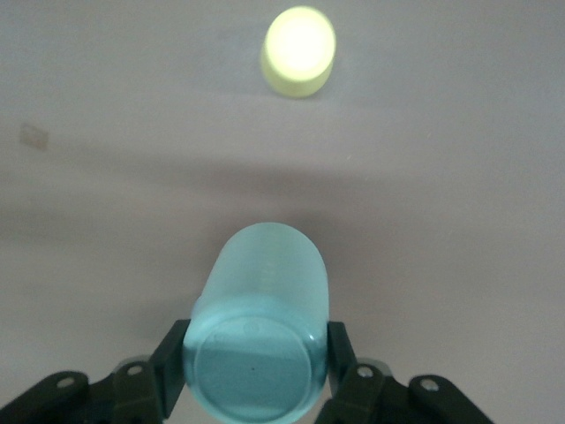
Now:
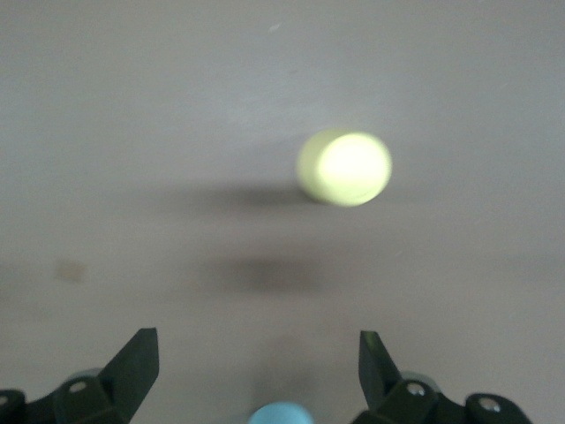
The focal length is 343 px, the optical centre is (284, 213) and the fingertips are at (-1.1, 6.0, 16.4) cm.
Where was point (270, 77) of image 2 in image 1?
out of view
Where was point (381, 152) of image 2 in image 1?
[326, 25]
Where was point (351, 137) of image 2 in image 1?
[298, 9]
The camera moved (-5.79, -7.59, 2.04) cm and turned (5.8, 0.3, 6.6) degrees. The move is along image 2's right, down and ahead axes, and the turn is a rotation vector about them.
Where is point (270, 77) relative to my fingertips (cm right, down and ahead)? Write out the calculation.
In image 1: out of view, so can't triangulate
Depth ≈ 33.2 cm
Right of the camera = (x − centre x) × depth ÷ focal length = (270 − 284) × 33.2 ÷ 343 = -1.4 cm
Down from the camera = (y − centre y) × depth ÷ focal length = (77 − 213) × 33.2 ÷ 343 = -13.2 cm
Offset = (right, down, depth) − fingertips = (-1.4, -13.2, 33.2) − (-1.1, 6.0, 16.4) = (-0.3, -19.2, 16.8) cm
Between the fingers? no
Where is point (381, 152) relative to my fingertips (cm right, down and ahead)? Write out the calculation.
In image 1: (326, 25)
Lens distortion: small
Without the rotation = (326, 25) rotated by (-5.8, -0.3, -6.6) degrees = (303, 65)
Shift in y = 65 − 152 = -87 px
Pixels from centre = 65 − 213 = -148 px
Depth = (focal length × move down − pixels from centre × move ahead) ÷ shift = (343 × (-7.59) − (-148) × 2.04) ÷ (-87) = (-2603.37 − (-301.92)) ÷ (-87) = -2301.45 ÷ (-87) = 26.5 cm
Right of the camera = (x − centre x) × depth ÷ focal length = (381 − 284) × 26.5 ÷ 343 = 7.5 cm
Down from the camera = (y − centre y) × depth ÷ focal length = (152 − 213) × 26.5 ÷ 343 = -4.7 cm
Offset = (right, down, depth) − fingertips = (7.5, -4.7, 26.5) − (-1.1, 6.0, 16.4) = (8.6, -10.7, 10.1) cm
Between the fingers? no
